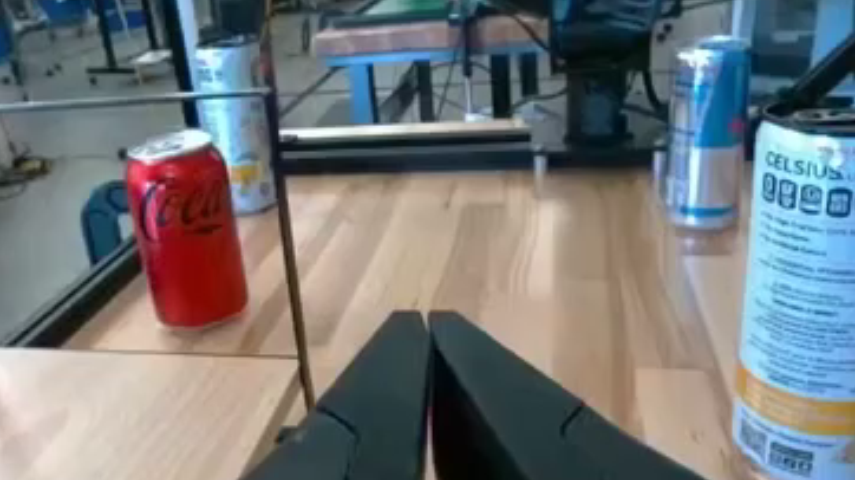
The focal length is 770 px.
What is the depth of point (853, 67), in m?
0.653
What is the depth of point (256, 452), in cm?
31.9
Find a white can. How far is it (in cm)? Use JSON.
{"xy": [844, 150], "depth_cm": 26.4}
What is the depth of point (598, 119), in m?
0.722
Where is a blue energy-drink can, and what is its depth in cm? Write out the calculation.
Location: (709, 100)
Edges: (700, 228), (713, 35)
Span in pixels = √((713 − 700)² + (228 − 35)²) = 193 px
True span ≈ 14.2 cm
Distance = focal length × true span / span in pixels = 770 × 14.2 / 193 = 56.7 cm
